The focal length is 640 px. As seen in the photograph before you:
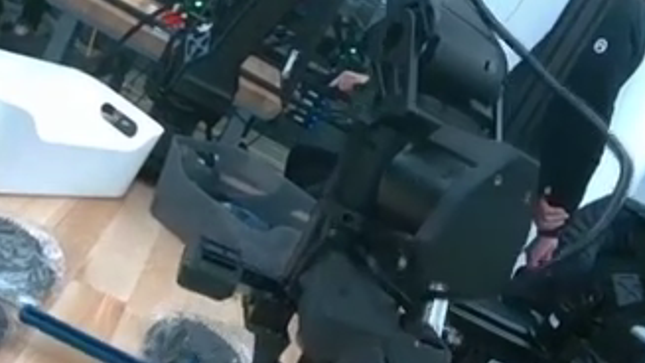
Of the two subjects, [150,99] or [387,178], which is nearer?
[387,178]

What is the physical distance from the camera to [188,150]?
724 mm

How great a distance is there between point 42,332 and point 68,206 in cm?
21.2

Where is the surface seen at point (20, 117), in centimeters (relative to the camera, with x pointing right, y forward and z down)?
(-23.9, 51.3, -5.0)

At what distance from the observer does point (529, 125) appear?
817mm

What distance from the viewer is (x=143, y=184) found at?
744mm

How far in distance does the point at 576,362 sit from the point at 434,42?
71.9 centimetres

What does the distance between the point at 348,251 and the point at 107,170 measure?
344 millimetres

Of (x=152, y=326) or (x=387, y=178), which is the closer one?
(x=387, y=178)

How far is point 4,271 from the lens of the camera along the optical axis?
430 millimetres

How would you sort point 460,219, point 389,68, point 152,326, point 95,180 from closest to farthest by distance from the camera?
point 460,219
point 389,68
point 152,326
point 95,180

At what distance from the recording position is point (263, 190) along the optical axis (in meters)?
0.785

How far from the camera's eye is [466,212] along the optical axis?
30.9cm

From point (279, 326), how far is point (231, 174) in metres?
0.411

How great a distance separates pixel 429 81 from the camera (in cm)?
36.3

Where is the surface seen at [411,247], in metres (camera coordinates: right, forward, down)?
(0.043, 0.310, 0.033)

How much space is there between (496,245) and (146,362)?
0.249 m

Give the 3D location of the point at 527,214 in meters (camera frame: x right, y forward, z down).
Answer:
(0.106, 0.330, 0.017)

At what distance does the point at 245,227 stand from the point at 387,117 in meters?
0.293

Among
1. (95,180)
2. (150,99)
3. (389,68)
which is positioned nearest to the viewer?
(389,68)

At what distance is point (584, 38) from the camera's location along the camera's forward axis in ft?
2.579

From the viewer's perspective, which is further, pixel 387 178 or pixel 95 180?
pixel 95 180

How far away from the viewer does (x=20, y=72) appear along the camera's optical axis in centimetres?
62.3
